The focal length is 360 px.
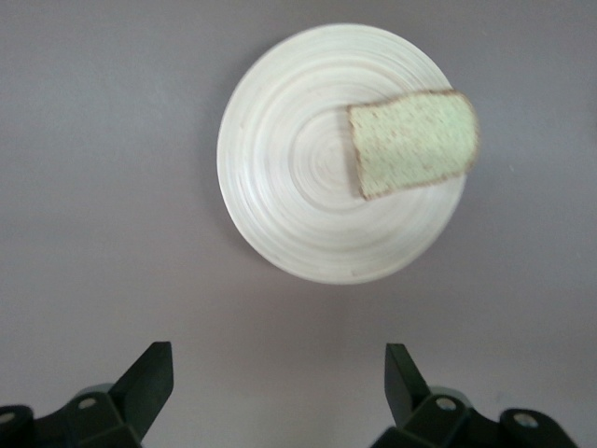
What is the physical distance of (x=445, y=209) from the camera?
46.4 centimetres

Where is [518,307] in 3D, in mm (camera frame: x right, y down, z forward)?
(336, 123, 557)

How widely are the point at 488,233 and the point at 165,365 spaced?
1.643 ft

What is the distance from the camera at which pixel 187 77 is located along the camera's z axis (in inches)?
16.65

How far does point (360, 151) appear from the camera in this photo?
0.443 meters

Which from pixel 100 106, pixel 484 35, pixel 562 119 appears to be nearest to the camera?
pixel 100 106

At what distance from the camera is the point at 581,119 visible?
49.7 cm

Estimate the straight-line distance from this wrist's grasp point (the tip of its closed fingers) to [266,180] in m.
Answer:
0.307

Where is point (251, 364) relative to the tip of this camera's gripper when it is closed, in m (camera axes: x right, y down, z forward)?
(-0.062, 0.135, 0.357)

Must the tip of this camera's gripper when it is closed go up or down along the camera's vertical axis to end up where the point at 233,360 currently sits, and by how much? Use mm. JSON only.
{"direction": "down", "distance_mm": 127}

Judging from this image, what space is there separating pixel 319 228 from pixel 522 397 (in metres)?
0.466

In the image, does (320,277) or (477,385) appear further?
(477,385)

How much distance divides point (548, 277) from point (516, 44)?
341 millimetres

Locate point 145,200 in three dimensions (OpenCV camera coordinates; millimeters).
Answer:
(-194, -35, 449)

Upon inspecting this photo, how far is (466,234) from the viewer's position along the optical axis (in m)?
0.519

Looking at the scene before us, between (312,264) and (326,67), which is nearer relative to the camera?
(326,67)

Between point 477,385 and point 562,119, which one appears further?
point 477,385

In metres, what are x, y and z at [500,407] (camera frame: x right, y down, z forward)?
(0.333, 0.300, 0.599)

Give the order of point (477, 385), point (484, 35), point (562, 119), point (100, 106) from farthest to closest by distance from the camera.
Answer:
point (477, 385) > point (562, 119) > point (484, 35) > point (100, 106)

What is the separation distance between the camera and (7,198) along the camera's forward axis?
426 mm

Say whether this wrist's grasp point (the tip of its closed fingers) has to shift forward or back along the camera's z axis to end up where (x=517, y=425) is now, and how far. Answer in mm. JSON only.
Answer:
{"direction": "back", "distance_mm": 70}

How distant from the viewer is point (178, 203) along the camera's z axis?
0.456 meters

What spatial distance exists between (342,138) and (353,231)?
0.398 ft

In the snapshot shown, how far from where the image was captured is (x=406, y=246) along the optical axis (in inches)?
19.23

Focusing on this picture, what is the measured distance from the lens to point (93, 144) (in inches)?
16.72

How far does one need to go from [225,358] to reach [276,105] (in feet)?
1.149

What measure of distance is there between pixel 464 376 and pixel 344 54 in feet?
1.676
